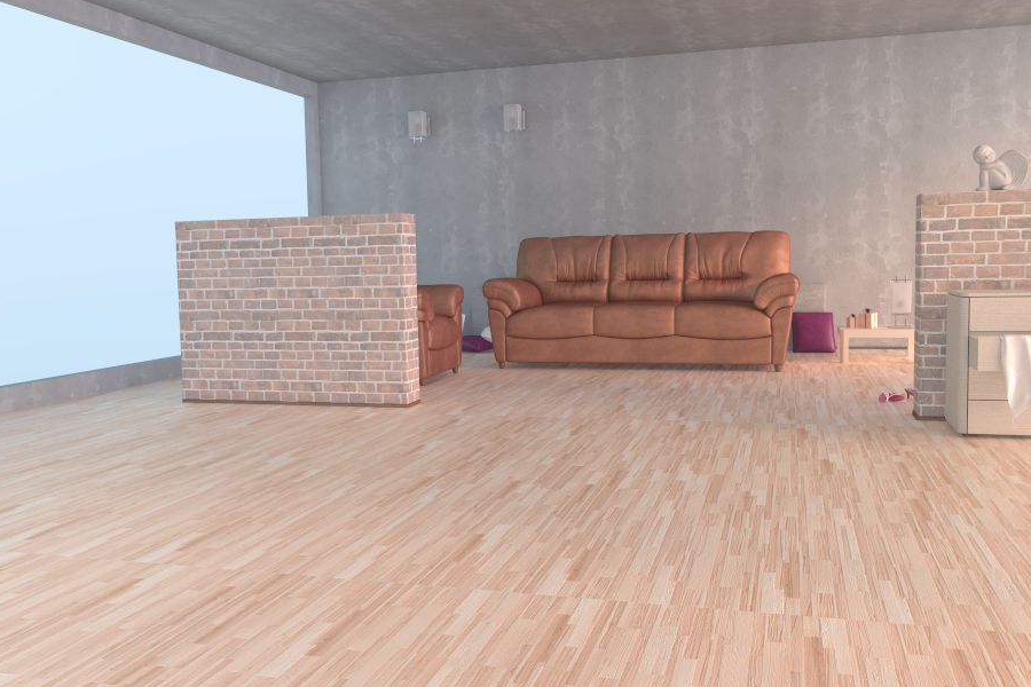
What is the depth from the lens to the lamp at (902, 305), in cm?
729.6
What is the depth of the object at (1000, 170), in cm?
466.0
